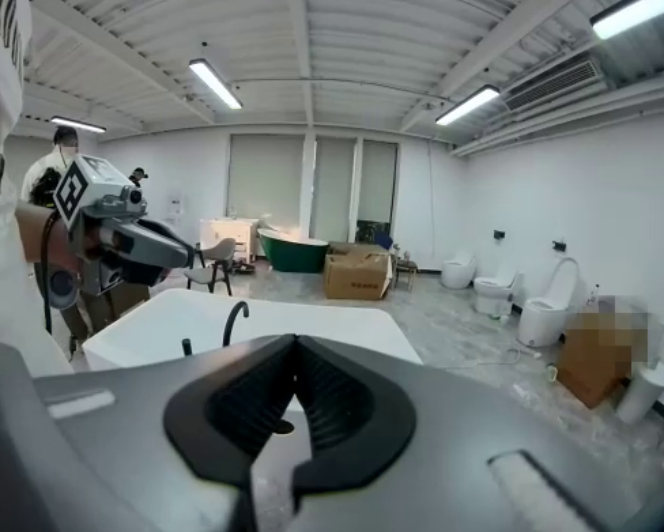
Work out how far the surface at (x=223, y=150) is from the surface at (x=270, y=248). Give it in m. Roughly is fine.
roughly 2.39 m
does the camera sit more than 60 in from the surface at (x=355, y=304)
yep
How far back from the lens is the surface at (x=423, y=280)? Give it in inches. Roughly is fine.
roughly 152 in
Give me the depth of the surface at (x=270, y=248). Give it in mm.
roughly 3443 mm
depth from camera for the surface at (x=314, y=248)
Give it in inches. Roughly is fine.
roughly 140 in
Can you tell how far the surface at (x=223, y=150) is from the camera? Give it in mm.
roughly 3467 mm
